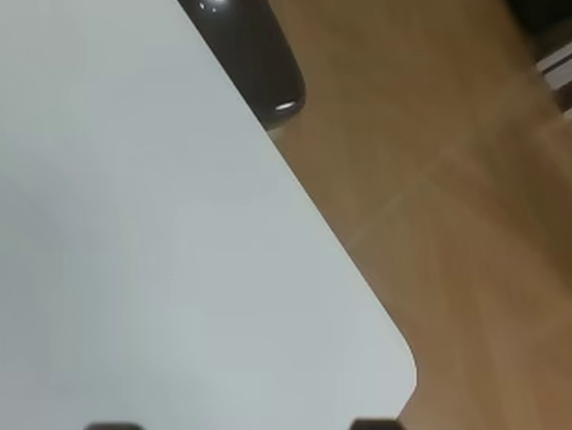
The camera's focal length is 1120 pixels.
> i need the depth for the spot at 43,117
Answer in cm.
Depth: 40.4 cm.
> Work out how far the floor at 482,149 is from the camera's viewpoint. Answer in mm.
Approximately 2422 mm.
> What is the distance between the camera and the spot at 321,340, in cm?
Looks like 46.3 cm.
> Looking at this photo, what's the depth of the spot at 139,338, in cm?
Approximately 38.8 cm.
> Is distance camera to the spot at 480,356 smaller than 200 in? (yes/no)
yes
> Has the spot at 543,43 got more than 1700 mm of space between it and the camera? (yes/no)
yes
